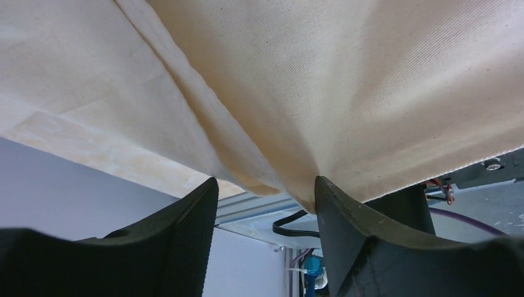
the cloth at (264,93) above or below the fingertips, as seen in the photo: above
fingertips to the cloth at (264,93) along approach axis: 2.9 cm
